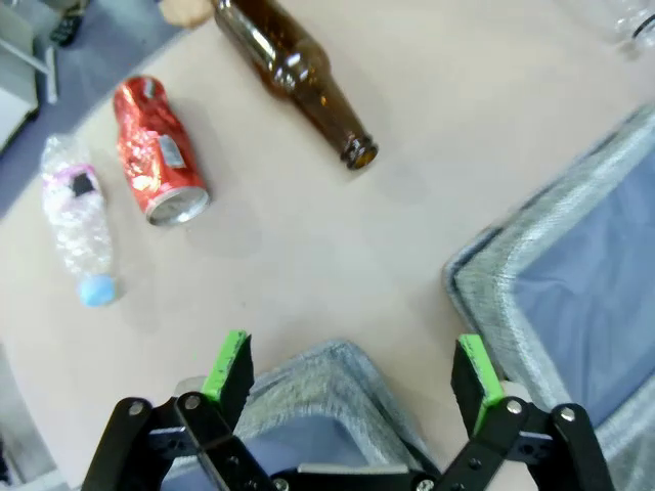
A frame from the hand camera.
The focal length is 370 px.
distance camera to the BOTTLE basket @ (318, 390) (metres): 0.18
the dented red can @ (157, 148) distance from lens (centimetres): 25
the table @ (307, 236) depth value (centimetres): 28
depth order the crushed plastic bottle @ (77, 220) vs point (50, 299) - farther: point (50, 299)
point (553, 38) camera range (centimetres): 25
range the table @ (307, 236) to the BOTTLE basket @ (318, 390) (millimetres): 129
